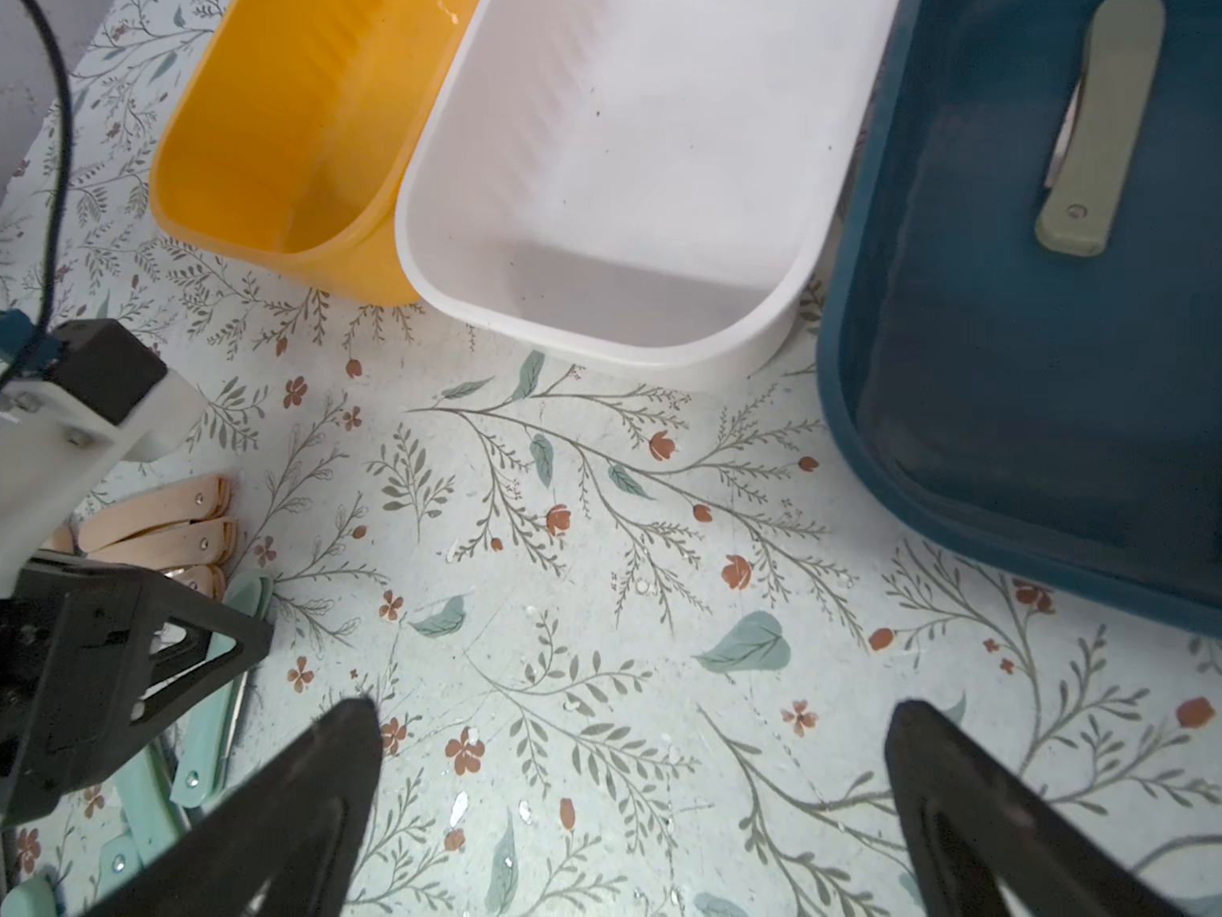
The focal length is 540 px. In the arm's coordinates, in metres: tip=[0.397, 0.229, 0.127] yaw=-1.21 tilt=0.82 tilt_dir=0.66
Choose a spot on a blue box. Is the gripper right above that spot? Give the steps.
Blue box: pixel (1116, 458)
Spot straight below the gripper: (728, 674)
Error right in the image ≈ 0.131 m
Error up in the image ≈ 0.066 m
Image right, in the arm's axes = (cos(yaw), sin(yaw)) = (cos(-1.21), sin(-1.21)) = (0.353, -0.936)
Image up, in the arm's axes = (-sin(yaw), cos(yaw)) = (0.936, 0.353)
Move = error right × image right + error up × image up = 0.131 × (0.353, -0.936) + 0.066 × (0.936, 0.353) = (0.108, -0.099) m
New position = tip + move = (0.397, 0.229) + (0.108, -0.099) = (0.505, 0.130) m
Length of the move = √(0.108² + (-0.099)²) = 0.147 m
Lined up (within 0.02 m)? 0.147 ≥ 0.02, so no
